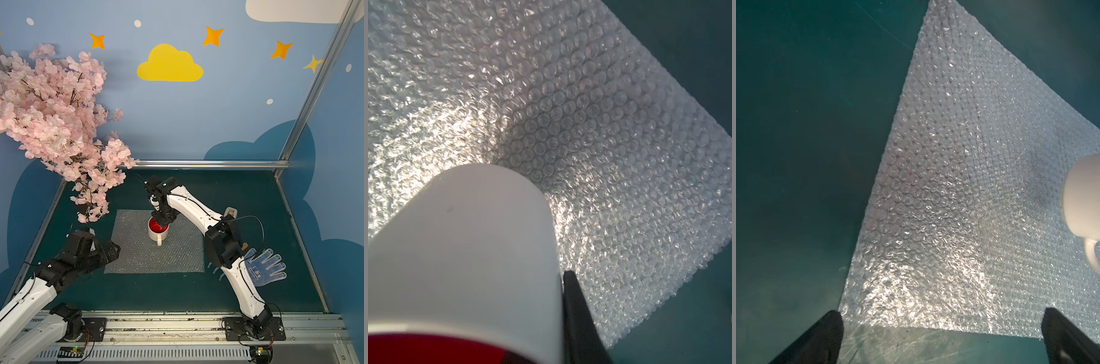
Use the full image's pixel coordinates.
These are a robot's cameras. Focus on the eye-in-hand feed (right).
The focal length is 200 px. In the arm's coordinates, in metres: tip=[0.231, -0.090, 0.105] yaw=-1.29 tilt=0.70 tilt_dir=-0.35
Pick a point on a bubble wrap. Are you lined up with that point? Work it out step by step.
Bubble wrap: at (970, 189)
Going straight down, the gripper lands at: (896, 258)
Error right in the picture ≈ 0.075 m
Error up in the picture ≈ 0.058 m
Picture right, in the arm's axes = (cos(yaw), sin(yaw)) = (cos(-1.29), sin(-1.29)) = (0.277, -0.961)
Picture up, in the arm's axes = (-sin(yaw), cos(yaw)) = (0.961, 0.277)
Move = error right * picture right + error up * picture up = 0.075 * (0.277, -0.961) + 0.058 * (0.961, 0.277) = (0.077, -0.056) m
Target = tip + move = (0.231, -0.090) + (0.077, -0.056) = (0.308, -0.146) m
Length of the move = sqrt(0.077^2 + (-0.056)^2) = 0.095 m
Lined up (within 0.02 m)? 0.095 >= 0.02, so no
